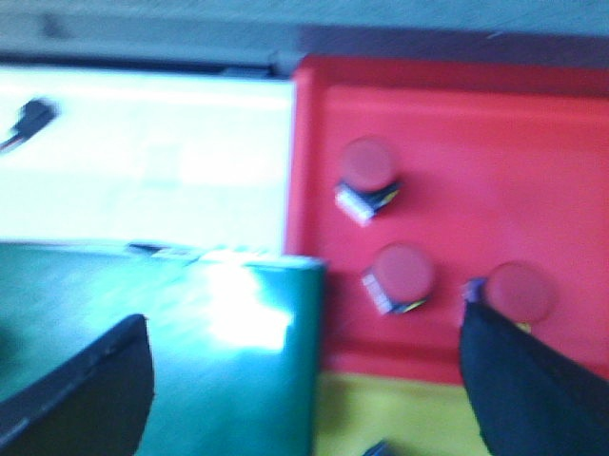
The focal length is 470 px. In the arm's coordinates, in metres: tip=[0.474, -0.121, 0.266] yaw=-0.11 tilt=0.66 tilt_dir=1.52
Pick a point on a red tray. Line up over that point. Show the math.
Red tray: at (501, 146)
Going straight down, the gripper lands at: (329, 356)
Gap right in the picture ≈ 0.144 m
Gap up in the picture ≈ 0.159 m
Picture right, in the arm's axes = (cos(yaw), sin(yaw)) = (cos(-0.11), sin(-0.11)) = (0.994, -0.110)
Picture up, in the arm's axes = (-sin(yaw), cos(yaw)) = (0.110, 0.994)
Move = gap right * picture right + gap up * picture up = 0.144 * (0.994, -0.110) + 0.159 * (0.110, 0.994) = (0.161, 0.142) m
New position = tip + move = (0.474, -0.121) + (0.161, 0.142) = (0.635, 0.021) m
Distance to move = sqrt(0.161^2 + 0.142^2) = 0.215 m
Lined up before moving (within 0.02 m)? 0.215 >= 0.02, so no
